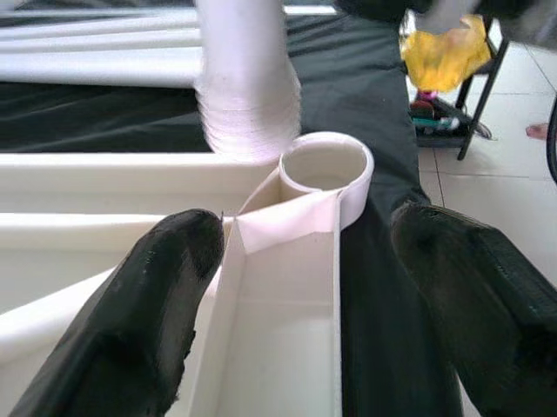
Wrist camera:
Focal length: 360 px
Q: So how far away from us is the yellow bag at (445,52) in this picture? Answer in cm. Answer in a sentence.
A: Looking through the camera, the yellow bag at (445,52) is about 101.5 centimeters away.
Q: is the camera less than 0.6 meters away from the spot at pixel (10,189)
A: yes
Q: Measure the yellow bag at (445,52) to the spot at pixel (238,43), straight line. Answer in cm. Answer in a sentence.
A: Between the yellow bag at (445,52) and the spot at pixel (238,43), the distance is 105.9 centimeters.
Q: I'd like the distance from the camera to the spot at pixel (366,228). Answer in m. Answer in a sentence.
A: From the viewpoint of this photo, the spot at pixel (366,228) is 0.259 meters away.
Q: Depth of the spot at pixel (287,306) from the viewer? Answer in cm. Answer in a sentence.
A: The camera is separated from the spot at pixel (287,306) by 21.0 centimeters.
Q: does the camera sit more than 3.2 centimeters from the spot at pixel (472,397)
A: yes
